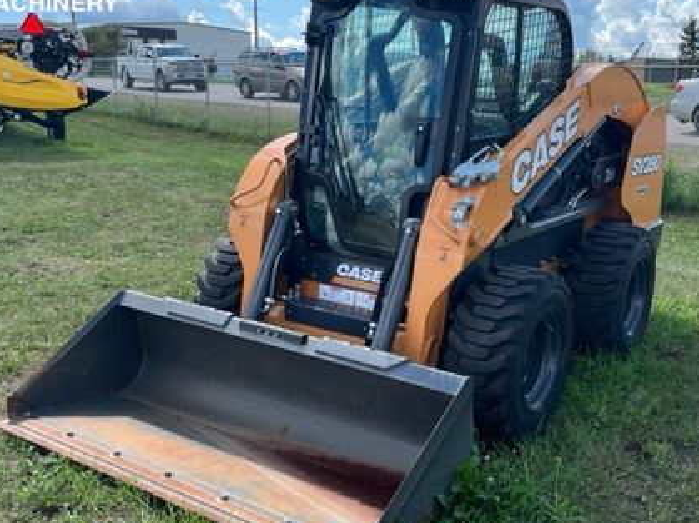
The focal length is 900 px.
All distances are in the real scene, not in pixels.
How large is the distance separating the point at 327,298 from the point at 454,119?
112 centimetres

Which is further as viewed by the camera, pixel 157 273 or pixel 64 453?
pixel 157 273

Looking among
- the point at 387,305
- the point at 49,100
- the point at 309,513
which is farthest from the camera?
the point at 49,100

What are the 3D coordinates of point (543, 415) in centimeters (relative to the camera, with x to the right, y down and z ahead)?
(94, 75, 435)

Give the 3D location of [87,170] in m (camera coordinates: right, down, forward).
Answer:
(-3.57, -1.24, 12.55)

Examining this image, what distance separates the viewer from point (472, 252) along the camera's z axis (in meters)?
4.12

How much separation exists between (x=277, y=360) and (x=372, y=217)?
947mm

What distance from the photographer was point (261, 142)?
55.3 ft

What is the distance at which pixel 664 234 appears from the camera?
9823 mm

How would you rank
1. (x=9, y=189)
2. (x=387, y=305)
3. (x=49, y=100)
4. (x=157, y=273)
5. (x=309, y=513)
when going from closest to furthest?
1. (x=309, y=513)
2. (x=387, y=305)
3. (x=157, y=273)
4. (x=9, y=189)
5. (x=49, y=100)

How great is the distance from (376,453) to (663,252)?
5.93 meters

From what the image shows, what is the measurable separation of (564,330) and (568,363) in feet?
0.70

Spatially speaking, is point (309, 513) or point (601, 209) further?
point (601, 209)

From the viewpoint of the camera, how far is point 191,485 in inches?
143

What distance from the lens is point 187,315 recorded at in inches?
170

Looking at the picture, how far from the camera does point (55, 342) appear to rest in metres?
5.71

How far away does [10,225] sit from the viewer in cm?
897

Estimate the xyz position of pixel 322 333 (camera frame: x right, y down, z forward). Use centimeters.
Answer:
(-13, 36, 451)

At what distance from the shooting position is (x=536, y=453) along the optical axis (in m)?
4.11

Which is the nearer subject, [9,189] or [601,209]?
[601,209]

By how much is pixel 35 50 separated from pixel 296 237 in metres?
12.0

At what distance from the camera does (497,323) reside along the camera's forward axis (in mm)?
4016

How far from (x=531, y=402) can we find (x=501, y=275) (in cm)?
67
